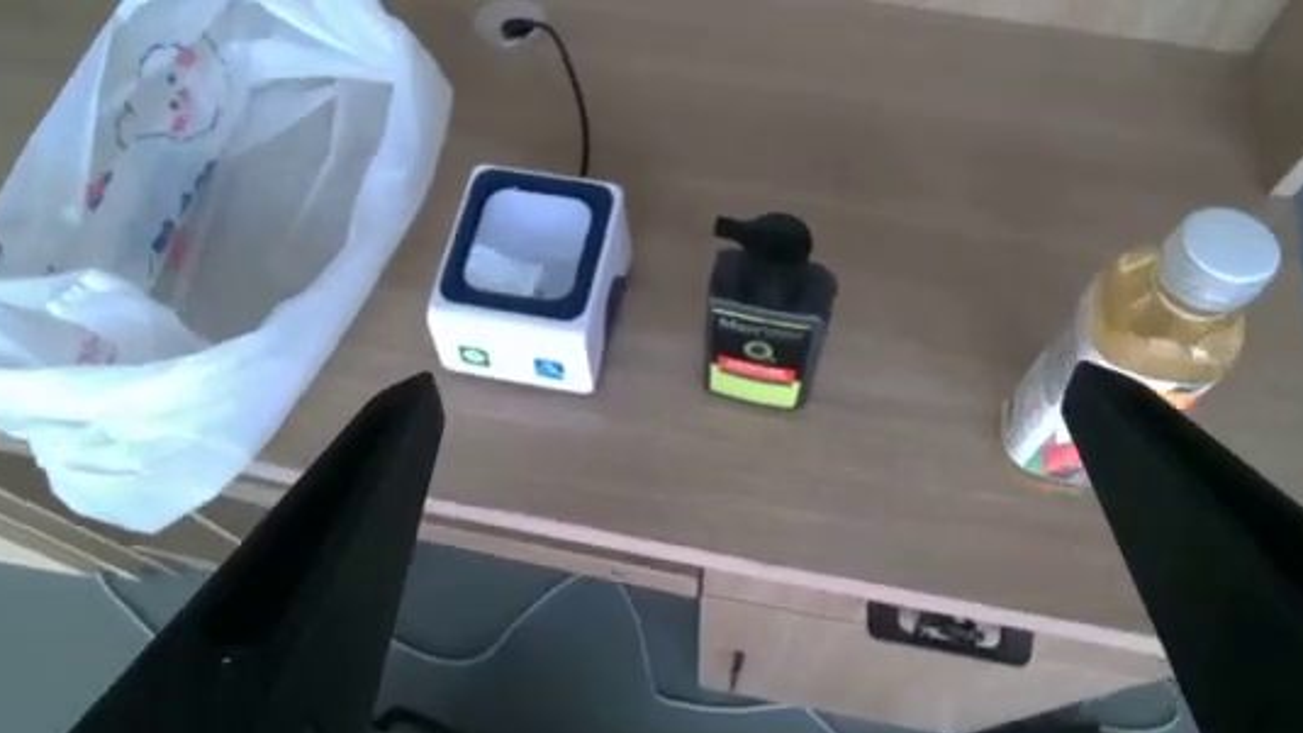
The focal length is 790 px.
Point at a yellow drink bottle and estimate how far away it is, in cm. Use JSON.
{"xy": [1141, 354], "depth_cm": 33.3}
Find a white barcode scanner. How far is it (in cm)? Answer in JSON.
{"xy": [532, 276], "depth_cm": 43.2}
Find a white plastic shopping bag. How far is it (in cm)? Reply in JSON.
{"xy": [179, 220], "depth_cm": 49.9}
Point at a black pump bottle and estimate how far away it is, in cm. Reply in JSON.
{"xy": [763, 312], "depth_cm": 38.2}
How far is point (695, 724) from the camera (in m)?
1.037
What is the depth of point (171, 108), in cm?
49.9
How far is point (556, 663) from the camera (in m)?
1.024
